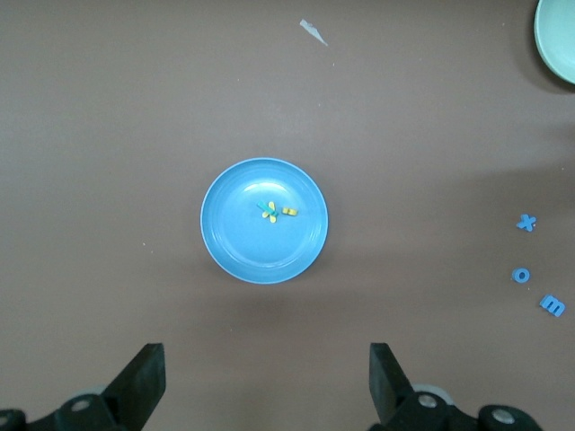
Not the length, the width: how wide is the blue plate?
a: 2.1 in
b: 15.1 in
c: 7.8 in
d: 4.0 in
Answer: c
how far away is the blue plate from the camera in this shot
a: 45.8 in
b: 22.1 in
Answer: b
